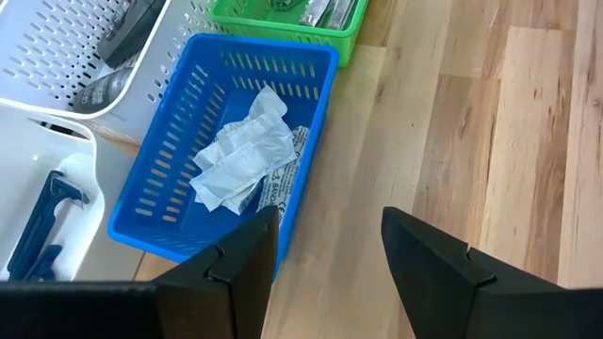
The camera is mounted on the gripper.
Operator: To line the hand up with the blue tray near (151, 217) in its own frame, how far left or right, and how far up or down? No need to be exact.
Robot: 12 centimeters left, 5 centimeters down
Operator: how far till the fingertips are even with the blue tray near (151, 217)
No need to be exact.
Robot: 9 centimeters
